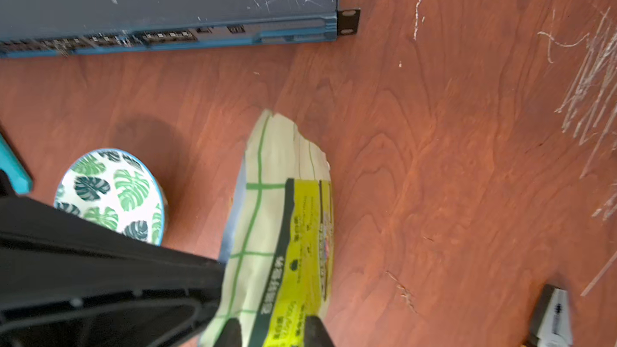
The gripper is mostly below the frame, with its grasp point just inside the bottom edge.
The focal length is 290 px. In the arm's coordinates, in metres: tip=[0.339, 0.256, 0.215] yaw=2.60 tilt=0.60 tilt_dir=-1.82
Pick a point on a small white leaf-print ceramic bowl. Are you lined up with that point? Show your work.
Small white leaf-print ceramic bowl: at (109, 191)
Where the gripper would land, going straight down: (318, 247)
Offset right in the image: about -0.228 m
Offset up in the image: about 0.053 m
Image right, in the arm's axes = (cos(yaw), sin(yaw)) = (cos(2.60), sin(2.60)) = (-0.857, 0.516)
Image up, in the arm's axes = (-sin(yaw), cos(yaw)) = (-0.516, -0.857)
Move = offset right * image right + offset up * image up = -0.228 * (-0.857, 0.516) + 0.053 * (-0.516, -0.857) = (0.168, -0.163) m
Goal = tip + move = (0.339, 0.256) + (0.168, -0.163) = (0.507, 0.093) m
Distance to move = sqrt(0.168^2 + (-0.163)^2) = 0.234 m
Lined up (within 0.02 m)? 0.234 >= 0.02, so no
